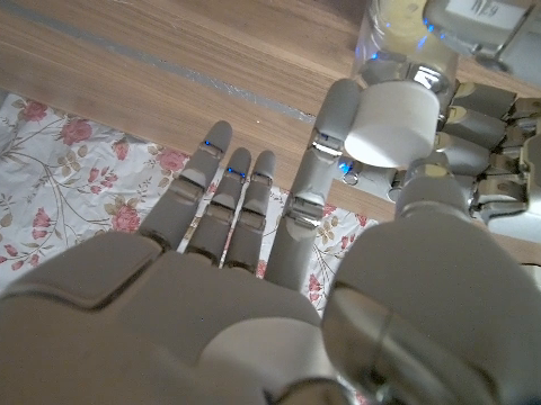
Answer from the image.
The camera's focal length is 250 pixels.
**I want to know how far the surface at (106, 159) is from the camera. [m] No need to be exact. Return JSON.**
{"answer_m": 0.53}

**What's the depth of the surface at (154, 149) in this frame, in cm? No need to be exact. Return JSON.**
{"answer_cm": 56}

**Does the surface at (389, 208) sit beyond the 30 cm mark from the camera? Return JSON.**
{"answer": true}

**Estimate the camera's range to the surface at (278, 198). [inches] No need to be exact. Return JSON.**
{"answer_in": 23}

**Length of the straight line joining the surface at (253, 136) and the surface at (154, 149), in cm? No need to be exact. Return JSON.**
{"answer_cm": 27}

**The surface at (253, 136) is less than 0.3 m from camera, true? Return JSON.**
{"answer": false}

